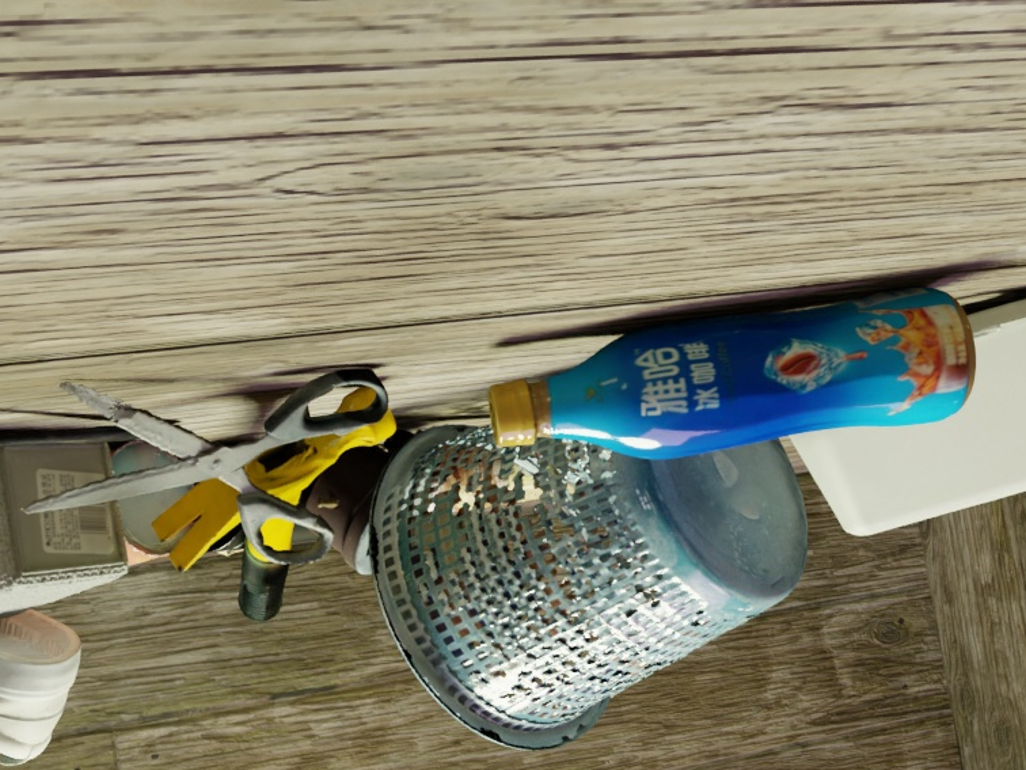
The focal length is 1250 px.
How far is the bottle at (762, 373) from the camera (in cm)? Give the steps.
Edges: (489, 415), (975, 348)
True size: about 23.1 cm
Size in the image = sqrt((975 - 489)^2 + (415 - 348)^2) = 491 px
Distance from the camera = focal length * true size / size in the image = 1250 * 23.1 / 491 = 58.8 cm
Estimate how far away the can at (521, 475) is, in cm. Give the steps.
Edges: (442, 477), (597, 479)
True size: about 11.7 cm
Size in the image = sqrt((597 - 442)^2 + (479 - 477)^2) = 155 px
Distance from the camera = focal length * true size / size in the image = 1250 * 11.7 / 155 = 94.4 cm
